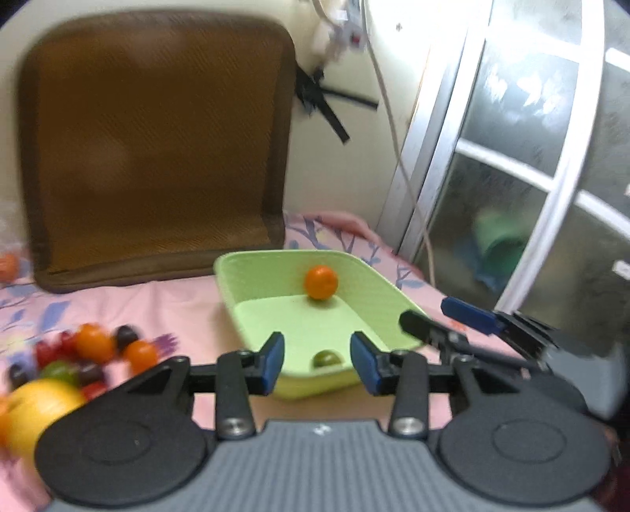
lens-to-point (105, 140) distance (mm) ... 257
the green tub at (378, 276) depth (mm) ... 332
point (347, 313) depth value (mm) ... 344
